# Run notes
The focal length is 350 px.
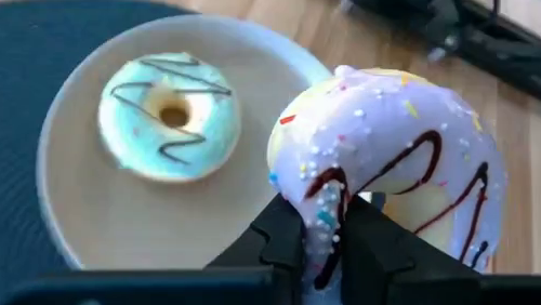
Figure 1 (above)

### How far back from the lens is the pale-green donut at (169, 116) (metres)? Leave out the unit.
0.22

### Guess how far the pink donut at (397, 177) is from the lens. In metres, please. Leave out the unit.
0.10

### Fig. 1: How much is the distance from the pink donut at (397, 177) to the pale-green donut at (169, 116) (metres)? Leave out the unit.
0.16

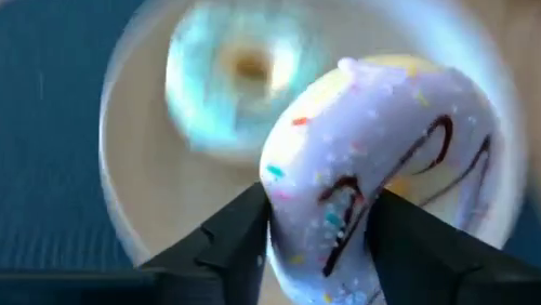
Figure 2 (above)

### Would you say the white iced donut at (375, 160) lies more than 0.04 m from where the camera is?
yes

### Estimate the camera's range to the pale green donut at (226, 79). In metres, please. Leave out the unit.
0.16

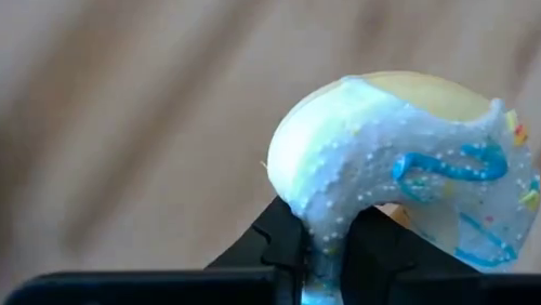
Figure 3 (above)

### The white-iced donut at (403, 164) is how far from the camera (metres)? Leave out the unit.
0.08

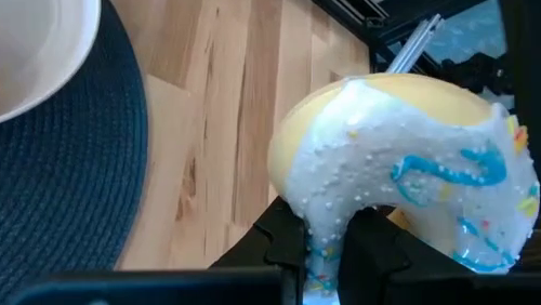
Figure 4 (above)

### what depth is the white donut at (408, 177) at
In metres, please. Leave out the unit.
0.08

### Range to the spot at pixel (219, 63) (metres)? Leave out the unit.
0.33

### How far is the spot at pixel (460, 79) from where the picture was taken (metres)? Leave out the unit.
0.66

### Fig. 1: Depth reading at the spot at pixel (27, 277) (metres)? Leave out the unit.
0.21

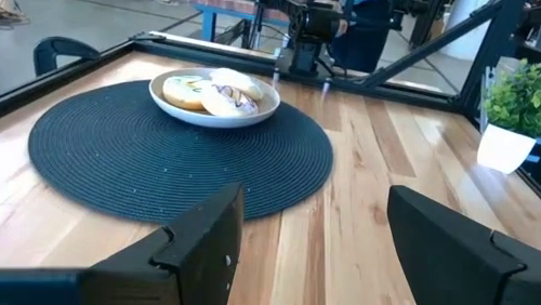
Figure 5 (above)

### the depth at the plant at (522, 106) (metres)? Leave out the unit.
0.49

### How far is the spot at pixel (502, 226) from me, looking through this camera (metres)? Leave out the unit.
0.41

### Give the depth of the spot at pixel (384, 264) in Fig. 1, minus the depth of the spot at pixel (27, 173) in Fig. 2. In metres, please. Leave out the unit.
-0.12

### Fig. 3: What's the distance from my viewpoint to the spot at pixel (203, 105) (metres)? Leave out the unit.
0.21

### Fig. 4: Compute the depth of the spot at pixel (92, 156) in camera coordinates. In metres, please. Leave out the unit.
0.24

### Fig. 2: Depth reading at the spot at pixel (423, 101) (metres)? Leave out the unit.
0.08

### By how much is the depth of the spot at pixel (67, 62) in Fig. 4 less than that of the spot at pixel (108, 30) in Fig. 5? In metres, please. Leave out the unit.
3.60

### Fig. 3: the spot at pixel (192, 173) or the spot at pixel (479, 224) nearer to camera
spot at pixel (479, 224)

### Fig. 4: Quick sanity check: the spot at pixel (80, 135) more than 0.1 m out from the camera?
yes

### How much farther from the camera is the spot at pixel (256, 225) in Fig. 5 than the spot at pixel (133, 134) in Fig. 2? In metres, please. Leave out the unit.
0.19

